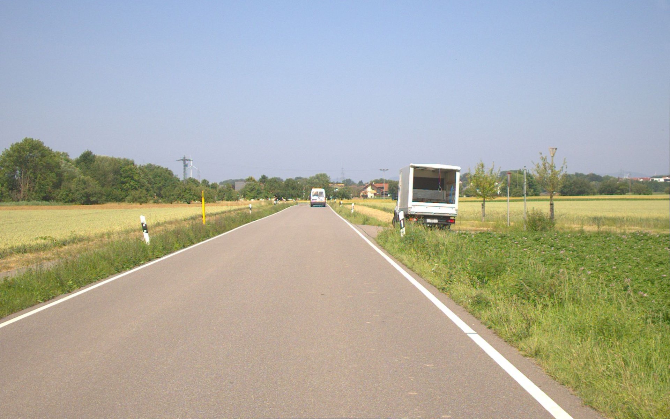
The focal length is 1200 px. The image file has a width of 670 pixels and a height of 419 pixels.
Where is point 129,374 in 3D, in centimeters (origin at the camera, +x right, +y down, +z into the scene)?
(-169, 139, 995)

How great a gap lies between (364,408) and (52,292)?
10.3 m

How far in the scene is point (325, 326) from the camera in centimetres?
1314

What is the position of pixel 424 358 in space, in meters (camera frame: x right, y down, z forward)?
(0.83, 1.38, 10.83)

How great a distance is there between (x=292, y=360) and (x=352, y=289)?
7466mm

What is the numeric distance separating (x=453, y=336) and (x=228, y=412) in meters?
4.79

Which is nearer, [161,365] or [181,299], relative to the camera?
[161,365]

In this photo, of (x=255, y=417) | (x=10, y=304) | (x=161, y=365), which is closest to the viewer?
(x=255, y=417)

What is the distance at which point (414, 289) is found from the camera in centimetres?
1859

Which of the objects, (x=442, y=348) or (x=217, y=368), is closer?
(x=217, y=368)

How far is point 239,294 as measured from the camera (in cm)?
1739

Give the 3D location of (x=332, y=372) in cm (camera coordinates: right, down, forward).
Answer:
(-1, 138, 999)

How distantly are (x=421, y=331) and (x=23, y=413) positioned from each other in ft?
18.2

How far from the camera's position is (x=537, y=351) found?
10962 mm

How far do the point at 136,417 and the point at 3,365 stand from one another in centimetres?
326

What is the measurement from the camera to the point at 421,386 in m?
9.29

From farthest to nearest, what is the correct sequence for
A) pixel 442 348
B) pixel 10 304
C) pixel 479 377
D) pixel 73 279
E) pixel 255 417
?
pixel 73 279, pixel 10 304, pixel 442 348, pixel 479 377, pixel 255 417

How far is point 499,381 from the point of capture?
957cm

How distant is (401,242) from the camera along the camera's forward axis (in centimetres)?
3201

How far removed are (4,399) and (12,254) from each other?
27662 mm

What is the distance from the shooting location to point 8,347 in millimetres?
12140

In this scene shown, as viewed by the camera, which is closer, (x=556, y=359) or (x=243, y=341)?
(x=556, y=359)

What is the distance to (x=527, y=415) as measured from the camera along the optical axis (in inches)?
322
